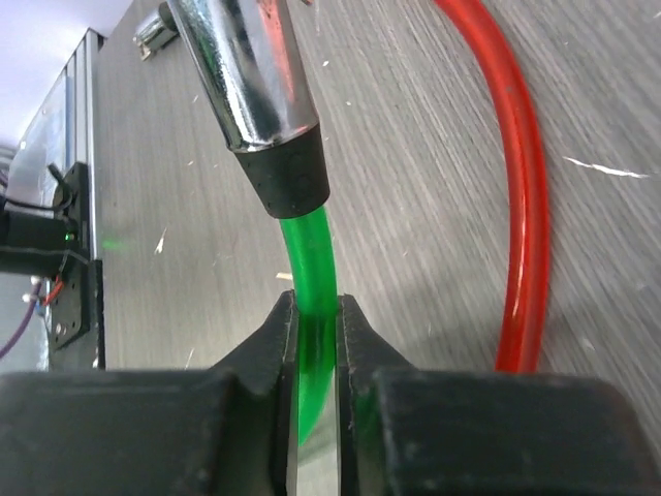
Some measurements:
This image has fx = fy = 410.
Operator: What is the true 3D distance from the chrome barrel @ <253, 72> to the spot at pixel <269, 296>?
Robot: 167 mm.
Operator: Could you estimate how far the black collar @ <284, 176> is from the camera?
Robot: 92 mm.
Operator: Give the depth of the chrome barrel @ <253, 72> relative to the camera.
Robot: 81 mm.
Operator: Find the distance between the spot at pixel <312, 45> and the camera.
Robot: 247 mm.
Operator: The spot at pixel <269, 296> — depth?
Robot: 235 mm.
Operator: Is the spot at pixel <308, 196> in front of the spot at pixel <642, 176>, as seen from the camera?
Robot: Yes.
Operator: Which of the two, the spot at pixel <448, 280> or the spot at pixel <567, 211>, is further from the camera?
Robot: The spot at pixel <448, 280>.
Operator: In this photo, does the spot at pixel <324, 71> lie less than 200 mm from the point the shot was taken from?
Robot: No.
